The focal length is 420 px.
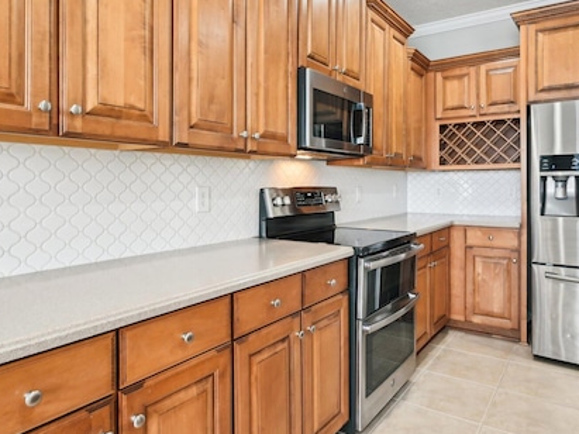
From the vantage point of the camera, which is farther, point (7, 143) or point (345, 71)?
point (345, 71)

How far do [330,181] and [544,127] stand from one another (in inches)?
59.4

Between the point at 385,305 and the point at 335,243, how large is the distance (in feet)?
1.35

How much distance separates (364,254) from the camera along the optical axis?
1986mm

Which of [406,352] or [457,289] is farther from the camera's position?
[457,289]

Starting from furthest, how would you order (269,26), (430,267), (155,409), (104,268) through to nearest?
(430,267)
(269,26)
(104,268)
(155,409)

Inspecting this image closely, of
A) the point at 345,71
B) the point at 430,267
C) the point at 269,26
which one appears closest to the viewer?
the point at 269,26

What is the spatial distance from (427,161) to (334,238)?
1.82 metres

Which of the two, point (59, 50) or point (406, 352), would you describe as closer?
point (59, 50)

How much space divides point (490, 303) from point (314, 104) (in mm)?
2221

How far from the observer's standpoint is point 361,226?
298 centimetres

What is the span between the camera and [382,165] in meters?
3.08

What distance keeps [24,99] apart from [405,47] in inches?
112

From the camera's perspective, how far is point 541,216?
274 cm

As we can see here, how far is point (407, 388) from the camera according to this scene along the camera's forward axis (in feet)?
8.32

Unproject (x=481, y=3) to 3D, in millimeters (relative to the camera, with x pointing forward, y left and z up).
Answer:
(3261, -1610, 1791)

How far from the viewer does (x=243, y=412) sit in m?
1.45

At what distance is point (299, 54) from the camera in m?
2.02

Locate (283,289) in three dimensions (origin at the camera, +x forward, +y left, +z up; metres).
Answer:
(1.59, 0.02, -0.27)

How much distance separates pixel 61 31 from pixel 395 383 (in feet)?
7.23

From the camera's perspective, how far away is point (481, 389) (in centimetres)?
248

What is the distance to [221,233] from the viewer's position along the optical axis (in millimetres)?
2123

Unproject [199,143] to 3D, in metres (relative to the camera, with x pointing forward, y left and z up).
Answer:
(1.59, 0.34, 0.28)
